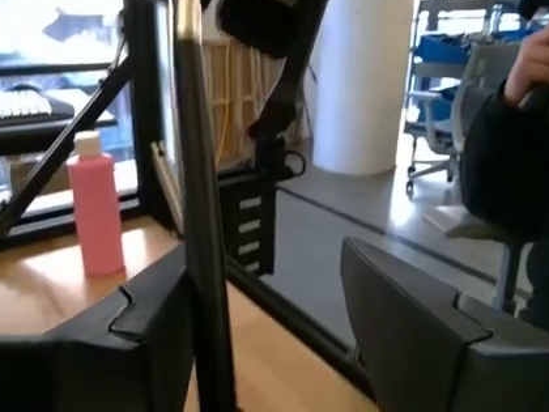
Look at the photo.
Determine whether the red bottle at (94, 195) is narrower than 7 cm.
yes

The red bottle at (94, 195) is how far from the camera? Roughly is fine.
roughly 18 in

